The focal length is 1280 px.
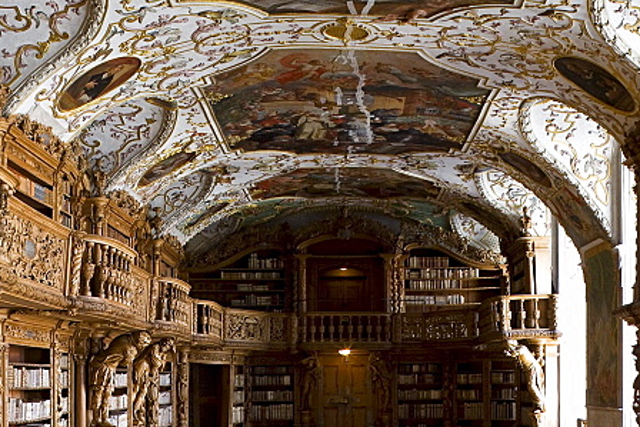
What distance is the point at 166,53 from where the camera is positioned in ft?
49.0

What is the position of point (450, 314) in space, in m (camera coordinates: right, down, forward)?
(2.98, 2.31, 29.41)

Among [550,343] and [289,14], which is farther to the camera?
[550,343]

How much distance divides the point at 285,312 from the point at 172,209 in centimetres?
688

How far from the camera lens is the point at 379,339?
98.2ft

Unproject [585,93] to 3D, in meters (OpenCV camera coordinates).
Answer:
(3.29, -1.49, 15.91)

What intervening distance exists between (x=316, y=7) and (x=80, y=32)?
2.50 meters

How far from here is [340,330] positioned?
98.5ft

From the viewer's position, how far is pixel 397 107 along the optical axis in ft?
62.0

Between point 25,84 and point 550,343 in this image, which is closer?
point 25,84

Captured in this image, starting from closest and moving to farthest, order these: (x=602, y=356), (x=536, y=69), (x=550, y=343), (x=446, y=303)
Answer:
(x=536, y=69)
(x=602, y=356)
(x=550, y=343)
(x=446, y=303)

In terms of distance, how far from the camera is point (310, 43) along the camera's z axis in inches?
600

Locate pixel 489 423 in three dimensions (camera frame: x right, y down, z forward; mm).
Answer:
(3774, 4676, 28852)

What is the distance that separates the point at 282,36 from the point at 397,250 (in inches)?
631

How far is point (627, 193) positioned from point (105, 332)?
8.04 metres

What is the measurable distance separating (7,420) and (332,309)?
17.1 m

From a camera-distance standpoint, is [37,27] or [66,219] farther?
[66,219]

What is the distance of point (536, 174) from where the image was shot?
20930 millimetres

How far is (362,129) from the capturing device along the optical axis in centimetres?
2045

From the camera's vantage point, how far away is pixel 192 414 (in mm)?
29399

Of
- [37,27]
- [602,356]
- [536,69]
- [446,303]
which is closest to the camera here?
[37,27]

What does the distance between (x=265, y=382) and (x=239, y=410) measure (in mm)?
1215

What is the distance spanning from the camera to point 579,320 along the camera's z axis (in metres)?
25.6
